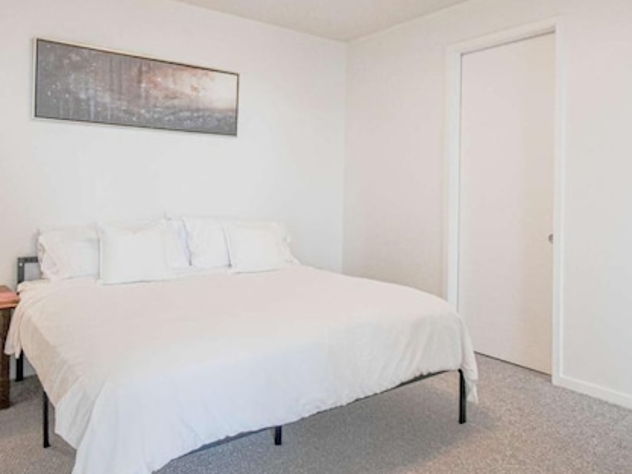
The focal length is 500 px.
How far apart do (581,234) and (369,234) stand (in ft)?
6.05

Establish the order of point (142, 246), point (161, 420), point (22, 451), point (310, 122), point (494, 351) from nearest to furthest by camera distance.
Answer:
point (161, 420) → point (22, 451) → point (142, 246) → point (494, 351) → point (310, 122)

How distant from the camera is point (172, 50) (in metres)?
3.65

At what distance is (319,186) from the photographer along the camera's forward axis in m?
4.57

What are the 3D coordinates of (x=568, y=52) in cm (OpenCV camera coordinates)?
(156, -114, 303)

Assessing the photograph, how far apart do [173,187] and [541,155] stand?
103 inches

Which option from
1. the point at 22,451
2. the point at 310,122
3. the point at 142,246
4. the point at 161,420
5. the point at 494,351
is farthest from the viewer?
the point at 310,122

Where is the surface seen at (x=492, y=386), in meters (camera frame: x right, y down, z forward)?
(1.10, 0.93, 3.13)

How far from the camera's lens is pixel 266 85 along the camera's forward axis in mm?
4176

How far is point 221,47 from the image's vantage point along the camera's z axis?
3.89 meters

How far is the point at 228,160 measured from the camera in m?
3.99

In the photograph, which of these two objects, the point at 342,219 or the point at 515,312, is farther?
the point at 342,219

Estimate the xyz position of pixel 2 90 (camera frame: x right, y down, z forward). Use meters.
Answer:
(-1.92, -0.90, 3.04)

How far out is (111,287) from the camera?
2812mm

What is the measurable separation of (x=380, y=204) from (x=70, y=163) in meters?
2.46

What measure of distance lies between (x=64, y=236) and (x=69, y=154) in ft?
1.90

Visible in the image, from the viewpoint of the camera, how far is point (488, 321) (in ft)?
12.2

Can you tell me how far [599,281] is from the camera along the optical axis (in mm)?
2955

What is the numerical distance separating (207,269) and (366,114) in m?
2.10

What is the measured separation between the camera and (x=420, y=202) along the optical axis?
405cm

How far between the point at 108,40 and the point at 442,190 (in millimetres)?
2641

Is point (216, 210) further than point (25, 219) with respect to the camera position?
Yes

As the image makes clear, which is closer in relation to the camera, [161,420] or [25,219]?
[161,420]
